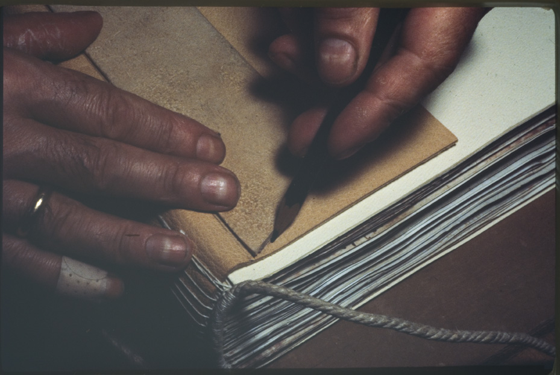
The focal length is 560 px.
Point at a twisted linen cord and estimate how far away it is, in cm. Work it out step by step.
Location: (360, 319)
Endpoints: (215, 307), (553, 345)
Apparent size = √((553 - 215)² + (345 - 307)²) = 340 px
True size ≈ 12.7 cm
Depth = focal length × true size / apparent size = 560 × 12.7 / 340 = 20.9 cm
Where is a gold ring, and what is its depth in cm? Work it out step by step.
Location: (34, 211)
Endpoints: (20, 236), (47, 187)
Apparent size = √((47 - 20)² + (236 - 187)²) = 56 px
True size ≈ 2.0 cm
Depth = focal length × true size / apparent size = 560 × 2.0 / 56 = 20.0 cm
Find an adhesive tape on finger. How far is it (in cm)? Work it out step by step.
Location: (81, 280)
Endpoints: (59, 274), (106, 286)
Apparent size = √((106 - 59)² + (286 - 274)²) = 49 px
True size ≈ 1.8 cm
Depth = focal length × true size / apparent size = 560 × 1.8 / 49 = 20.6 cm
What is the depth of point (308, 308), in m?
0.209
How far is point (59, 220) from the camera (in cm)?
19.9
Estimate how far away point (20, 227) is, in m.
0.200
